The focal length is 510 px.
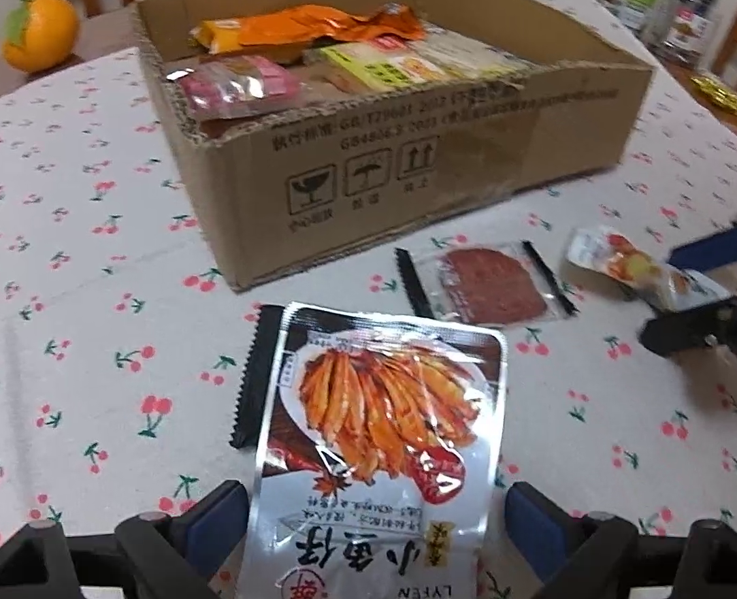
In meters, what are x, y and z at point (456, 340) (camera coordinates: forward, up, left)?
(0.166, -0.013, -0.029)

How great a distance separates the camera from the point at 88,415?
0.17m

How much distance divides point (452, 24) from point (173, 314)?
0.34 meters

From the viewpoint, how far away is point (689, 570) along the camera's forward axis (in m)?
0.06

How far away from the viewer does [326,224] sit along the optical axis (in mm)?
207

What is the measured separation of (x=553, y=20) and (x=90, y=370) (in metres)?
0.34

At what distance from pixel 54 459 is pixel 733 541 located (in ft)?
0.69

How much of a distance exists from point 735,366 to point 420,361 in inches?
6.83

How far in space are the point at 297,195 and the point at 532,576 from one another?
0.16 m

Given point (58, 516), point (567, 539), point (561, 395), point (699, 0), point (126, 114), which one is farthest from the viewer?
point (699, 0)

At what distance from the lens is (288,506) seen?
13.8 centimetres

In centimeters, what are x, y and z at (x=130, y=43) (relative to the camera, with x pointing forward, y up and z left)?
(40.4, 25.3, 22.5)

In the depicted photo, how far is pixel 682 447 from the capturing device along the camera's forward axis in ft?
0.58

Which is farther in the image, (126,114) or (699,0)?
(699,0)

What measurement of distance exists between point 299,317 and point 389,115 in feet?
0.27

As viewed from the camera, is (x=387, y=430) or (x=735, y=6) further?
(x=735, y=6)

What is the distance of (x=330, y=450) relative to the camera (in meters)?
0.15

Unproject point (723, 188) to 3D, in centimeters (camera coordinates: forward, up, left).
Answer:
(31.0, 9.5, -26.6)

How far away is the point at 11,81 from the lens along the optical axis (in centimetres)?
37.0

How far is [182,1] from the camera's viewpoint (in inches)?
12.10

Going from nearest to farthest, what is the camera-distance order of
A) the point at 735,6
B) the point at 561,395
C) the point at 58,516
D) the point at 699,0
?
1. the point at 58,516
2. the point at 561,395
3. the point at 699,0
4. the point at 735,6

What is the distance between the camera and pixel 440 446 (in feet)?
0.49

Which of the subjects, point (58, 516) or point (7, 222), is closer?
point (58, 516)
